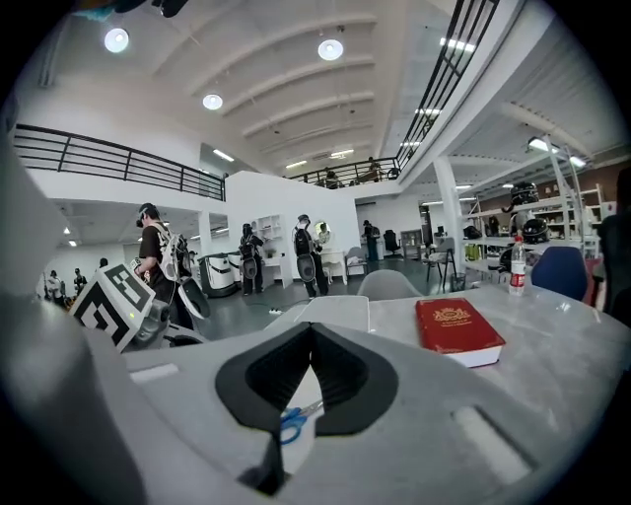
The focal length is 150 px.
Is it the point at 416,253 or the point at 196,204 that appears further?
the point at 416,253

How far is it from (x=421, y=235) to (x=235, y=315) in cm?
647.8

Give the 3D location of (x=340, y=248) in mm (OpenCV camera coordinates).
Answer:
(703, -50, 3609)

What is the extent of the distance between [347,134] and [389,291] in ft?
25.233

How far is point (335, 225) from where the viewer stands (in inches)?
141.25

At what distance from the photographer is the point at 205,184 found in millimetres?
3887

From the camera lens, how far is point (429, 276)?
106.53 inches

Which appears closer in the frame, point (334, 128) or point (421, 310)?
point (421, 310)

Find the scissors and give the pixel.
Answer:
(291, 423)

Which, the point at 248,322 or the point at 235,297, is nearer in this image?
the point at 248,322

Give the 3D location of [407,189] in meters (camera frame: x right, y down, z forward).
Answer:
(3.121, -1.964, 4.190)

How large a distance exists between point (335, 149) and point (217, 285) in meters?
8.009

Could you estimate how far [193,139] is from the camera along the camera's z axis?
3.282m

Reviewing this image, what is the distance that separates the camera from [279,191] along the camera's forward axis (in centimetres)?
384.1

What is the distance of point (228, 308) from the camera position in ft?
8.403

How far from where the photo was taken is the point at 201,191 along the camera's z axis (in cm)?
394.1

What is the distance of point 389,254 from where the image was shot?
18.171 ft

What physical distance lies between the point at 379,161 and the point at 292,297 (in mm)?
5186
